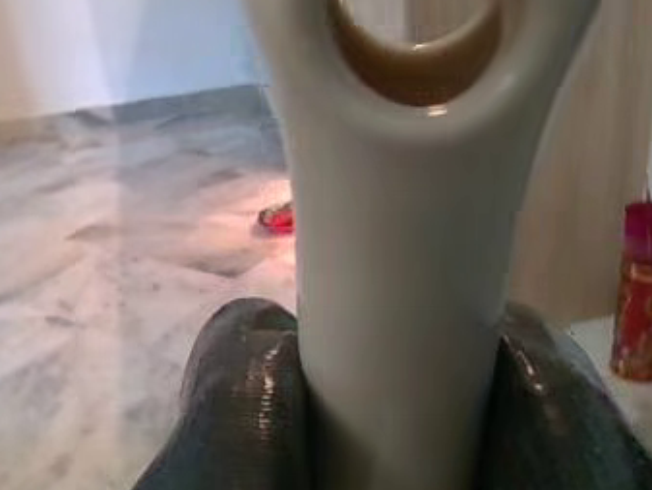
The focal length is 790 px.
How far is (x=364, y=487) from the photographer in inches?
3.09

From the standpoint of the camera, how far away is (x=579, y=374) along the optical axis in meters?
0.086

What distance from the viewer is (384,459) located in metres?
0.076

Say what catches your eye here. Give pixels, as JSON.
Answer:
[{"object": "broom handle", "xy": [411, 130]}]

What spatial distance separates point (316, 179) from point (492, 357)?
2.9cm

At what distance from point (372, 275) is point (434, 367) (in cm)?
1.2

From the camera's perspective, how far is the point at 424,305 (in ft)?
0.227

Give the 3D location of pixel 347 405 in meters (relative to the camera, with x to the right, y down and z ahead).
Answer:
(0.002, 0.015, 0.075)

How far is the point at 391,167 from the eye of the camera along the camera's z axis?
0.064 meters

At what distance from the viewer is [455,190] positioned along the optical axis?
2.61 inches

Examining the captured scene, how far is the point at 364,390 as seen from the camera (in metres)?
0.073

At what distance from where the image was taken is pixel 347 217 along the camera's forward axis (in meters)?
0.068

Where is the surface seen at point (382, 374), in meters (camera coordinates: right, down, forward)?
(0.005, 0.012, 0.072)
